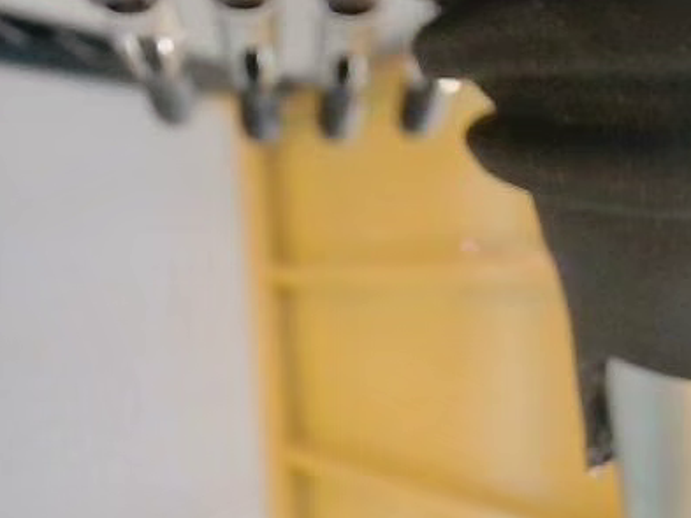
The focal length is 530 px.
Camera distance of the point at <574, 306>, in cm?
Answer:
9.2 cm
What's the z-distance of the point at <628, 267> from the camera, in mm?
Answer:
79 mm
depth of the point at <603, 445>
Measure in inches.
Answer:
4.0 in
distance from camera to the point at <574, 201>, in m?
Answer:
0.068 m
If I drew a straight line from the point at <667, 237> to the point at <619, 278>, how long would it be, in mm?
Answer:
9 mm
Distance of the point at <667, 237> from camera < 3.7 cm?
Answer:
No
